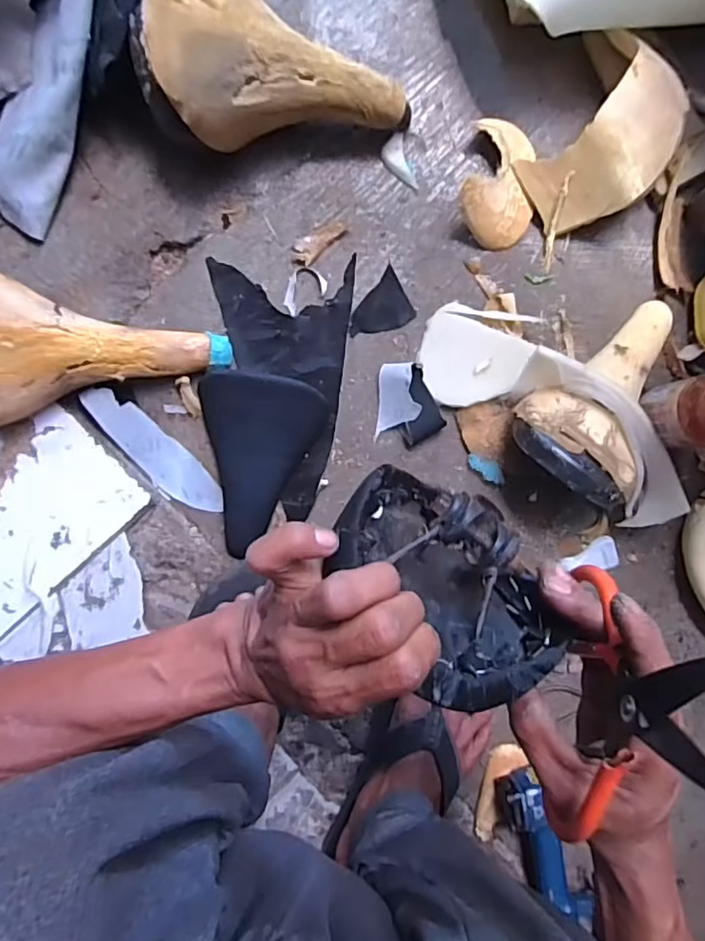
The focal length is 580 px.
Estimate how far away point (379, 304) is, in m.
0.590
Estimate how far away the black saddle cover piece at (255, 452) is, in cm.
56.0
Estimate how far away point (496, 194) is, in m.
0.554
